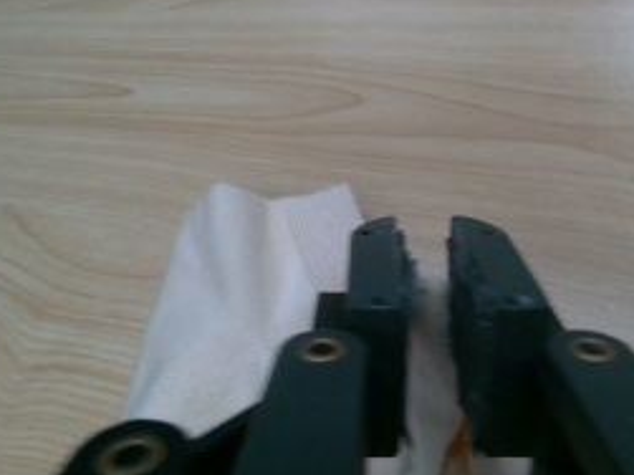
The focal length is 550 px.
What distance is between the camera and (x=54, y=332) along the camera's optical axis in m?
0.175

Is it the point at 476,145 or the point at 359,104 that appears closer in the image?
the point at 476,145

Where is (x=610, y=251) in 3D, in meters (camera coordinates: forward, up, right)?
(0.123, -0.003, 0.069)

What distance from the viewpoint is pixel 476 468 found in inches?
3.59

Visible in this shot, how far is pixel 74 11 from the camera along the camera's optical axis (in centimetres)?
26.7

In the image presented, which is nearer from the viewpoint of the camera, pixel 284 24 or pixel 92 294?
pixel 92 294

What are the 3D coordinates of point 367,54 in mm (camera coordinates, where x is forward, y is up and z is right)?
(184, 62, 17)

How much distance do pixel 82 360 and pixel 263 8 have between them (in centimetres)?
14.2

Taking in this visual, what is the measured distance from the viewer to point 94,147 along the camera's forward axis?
213 mm

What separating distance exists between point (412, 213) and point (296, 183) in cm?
3.9

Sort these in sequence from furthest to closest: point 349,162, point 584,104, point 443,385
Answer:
point 349,162 → point 584,104 → point 443,385

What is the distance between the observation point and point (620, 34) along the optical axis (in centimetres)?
15.1

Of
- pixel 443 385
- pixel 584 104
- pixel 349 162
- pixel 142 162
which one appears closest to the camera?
pixel 443 385

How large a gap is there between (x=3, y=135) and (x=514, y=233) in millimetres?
208

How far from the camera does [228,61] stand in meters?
0.209

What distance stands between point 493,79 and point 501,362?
0.364ft

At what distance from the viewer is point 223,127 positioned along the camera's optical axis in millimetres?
192

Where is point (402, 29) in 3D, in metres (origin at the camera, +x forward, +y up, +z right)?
(0.184, 0.071, 0.029)

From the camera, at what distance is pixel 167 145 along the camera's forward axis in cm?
19.8

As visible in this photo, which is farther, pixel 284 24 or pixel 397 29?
pixel 284 24

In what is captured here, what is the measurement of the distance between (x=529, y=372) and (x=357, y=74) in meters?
0.131

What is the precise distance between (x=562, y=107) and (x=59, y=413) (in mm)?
163

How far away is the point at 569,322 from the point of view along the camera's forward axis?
11.9 centimetres
